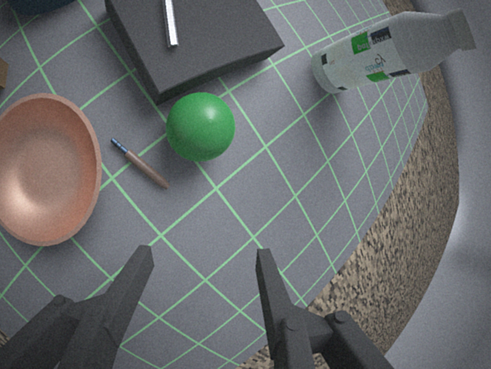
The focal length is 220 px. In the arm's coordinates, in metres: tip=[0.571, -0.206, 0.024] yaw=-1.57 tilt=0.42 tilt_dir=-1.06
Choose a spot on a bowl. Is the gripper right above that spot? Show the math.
Bowl: at (42, 169)
Spot straight below the gripper: (180, 223)
Gap right in the picture ≈ -0.099 m
Gap up in the picture ≈ 0.041 m
Picture right, in the arm's axes = (cos(yaw), sin(yaw)) = (cos(-1.57), sin(-1.57)) = (0.001, -1.000)
Picture up, in the arm's axes = (-sin(yaw), cos(yaw)) = (1.000, 0.001)
Move = gap right × picture right + gap up × picture up = -0.099 × (0.001, -1.000) + 0.041 × (1.000, 0.001) = (0.041, 0.099) m
New position = tip + move = (0.571, -0.206) + (0.041, 0.099) = (0.612, -0.107) m
Distance to move = √(0.041² + 0.099²) = 0.107 m
Lined up (within 0.02 m)? 0.107 ≥ 0.02, so no
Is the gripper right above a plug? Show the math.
Plug: at (142, 165)
Spot straight below the gripper: (180, 223)
Gap right in the picture ≈ -0.025 m
Gap up in the picture ≈ 0.041 m
Picture right, in the arm's axes = (cos(yaw), sin(yaw)) = (cos(-1.57), sin(-1.57)) = (0.001, -1.000)
Picture up, in the arm's axes = (-sin(yaw), cos(yaw)) = (1.000, 0.001)
Move = gap right × picture right + gap up × picture up = -0.025 × (0.001, -1.000) + 0.041 × (1.000, 0.001) = (0.041, 0.025) m
New position = tip + move = (0.571, -0.206) + (0.041, 0.025) = (0.612, -0.181) m
Distance to move = √(0.041² + 0.025²) = 0.048 m
Lined up (within 0.02 m)? 0.048 ≥ 0.02, so no
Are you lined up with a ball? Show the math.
Ball: at (200, 127)
Spot straight below the gripper: (180, 223)
Gap right in the picture ≈ 0.005 m
Gap up in the picture ≈ 0.061 m
Picture right, in the arm's axes = (cos(yaw), sin(yaw)) = (cos(-1.57), sin(-1.57)) = (0.001, -1.000)
Picture up, in the arm's axes = (-sin(yaw), cos(yaw)) = (1.000, 0.001)
Move = gap right × picture right + gap up × picture up = 0.005 × (0.001, -1.000) + 0.061 × (1.000, 0.001) = (0.061, -0.005) m
New position = tip + move = (0.571, -0.206) + (0.061, -0.005) = (0.632, -0.211) m
Distance to move = √(0.061² + (-0.005)²) = 0.061 m
Lined up (within 0.02 m)? 0.061 ≥ 0.02, so no
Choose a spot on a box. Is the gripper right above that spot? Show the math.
Box: at (199, 38)
Spot straight below the gripper: (180, 223)
Gap right in the picture ≈ 0.006 m
Gap up in the picture ≈ 0.123 m
Picture right, in the arm's axes = (cos(yaw), sin(yaw)) = (cos(-1.57), sin(-1.57)) = (0.001, -1.000)
Picture up, in the arm's axes = (-sin(yaw), cos(yaw)) = (1.000, 0.001)
Move = gap right × picture right + gap up × picture up = 0.006 × (0.001, -1.000) + 0.123 × (1.000, 0.001) = (0.123, -0.006) m
New position = tip + move = (0.571, -0.206) + (0.123, -0.006) = (0.694, -0.212) m
Distance to move = √(0.123² + (-0.006)²) = 0.123 m
Lined up (within 0.02 m)? 0.123 ≥ 0.02, so no
